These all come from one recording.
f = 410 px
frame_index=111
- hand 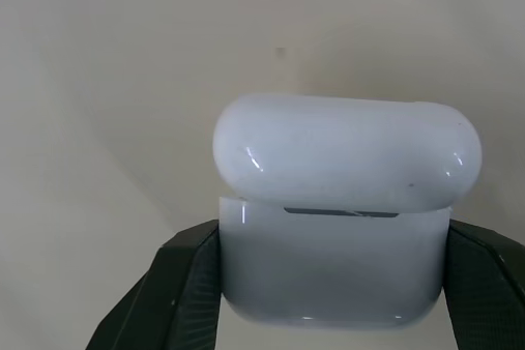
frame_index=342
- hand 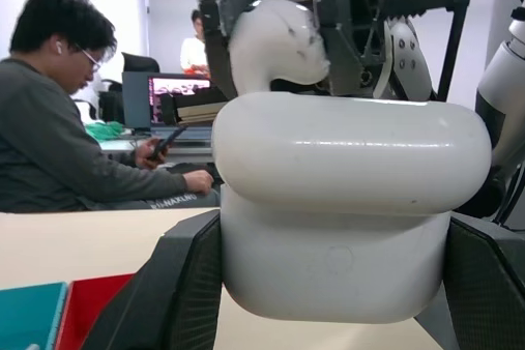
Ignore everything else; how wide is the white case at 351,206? Around 0.050m
